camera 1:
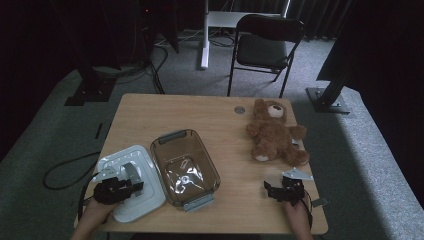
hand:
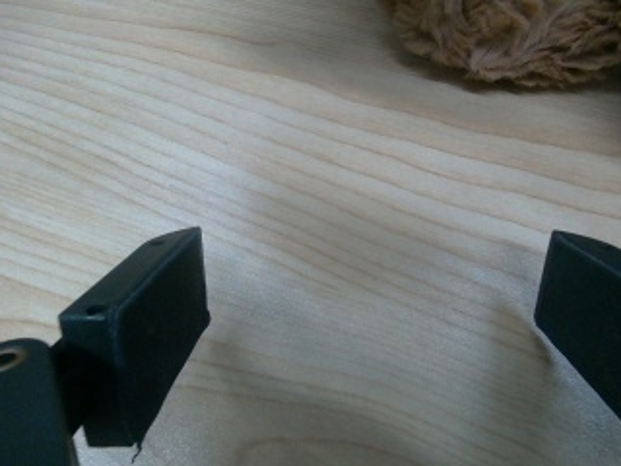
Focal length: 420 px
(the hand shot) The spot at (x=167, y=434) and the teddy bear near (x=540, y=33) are 150 millimetres apart.
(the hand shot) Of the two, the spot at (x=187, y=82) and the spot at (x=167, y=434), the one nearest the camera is the spot at (x=167, y=434).
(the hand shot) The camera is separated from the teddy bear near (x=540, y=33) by 124 millimetres.
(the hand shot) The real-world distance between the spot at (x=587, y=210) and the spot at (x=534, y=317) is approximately 39 millimetres.
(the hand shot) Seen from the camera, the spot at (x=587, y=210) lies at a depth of 118 millimetres.
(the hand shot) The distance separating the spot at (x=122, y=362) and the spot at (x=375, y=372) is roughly 61 millimetres.
